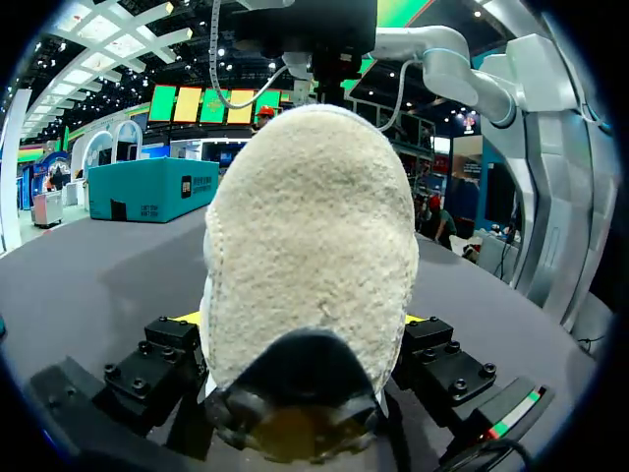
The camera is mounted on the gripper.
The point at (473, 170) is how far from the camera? 2677 mm
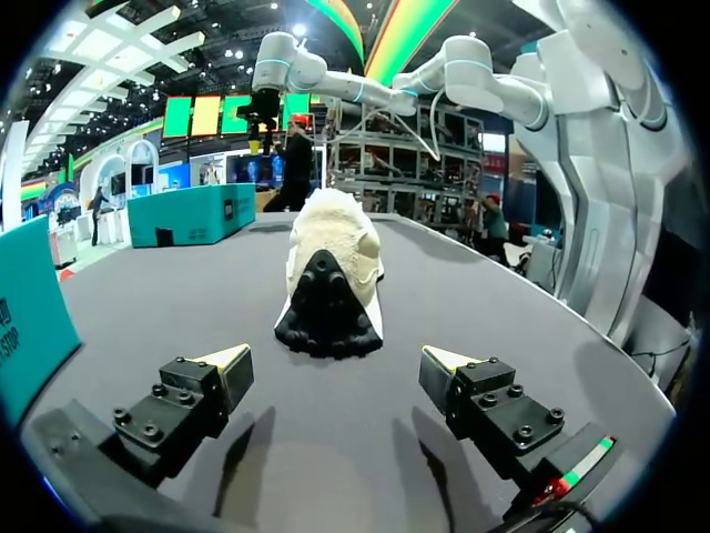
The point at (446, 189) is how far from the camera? 2511 mm
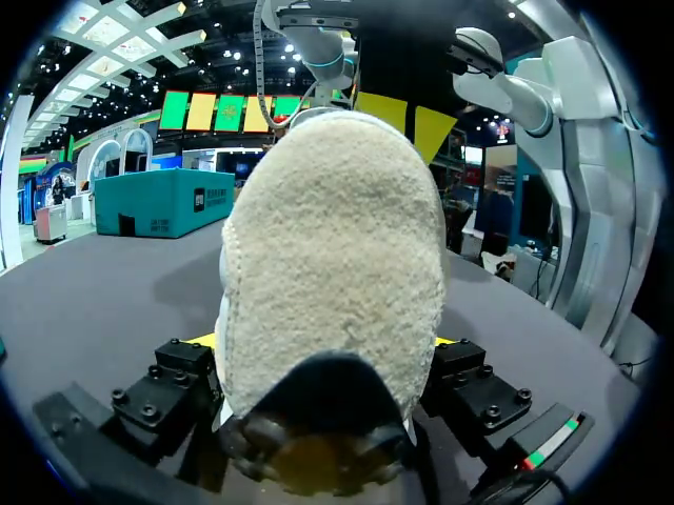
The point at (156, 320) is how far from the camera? 137 mm
